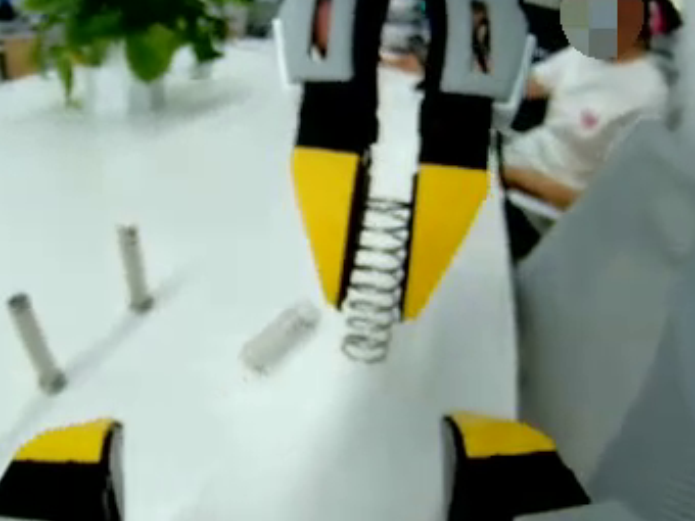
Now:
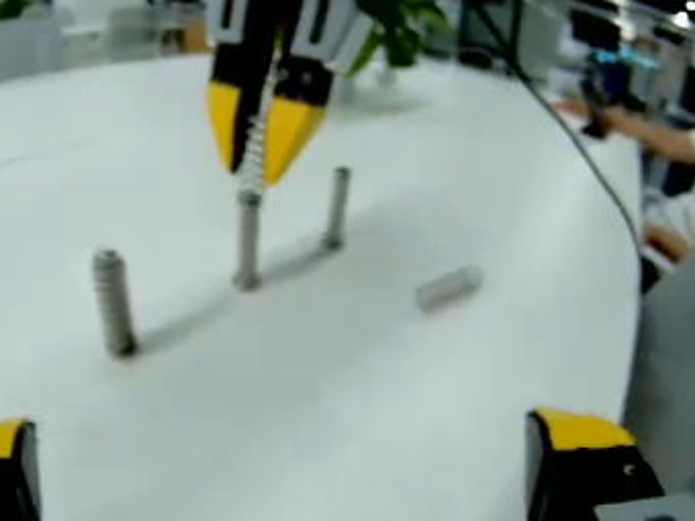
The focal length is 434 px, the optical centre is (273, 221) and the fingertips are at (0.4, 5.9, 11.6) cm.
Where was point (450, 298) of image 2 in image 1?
[286, 346]
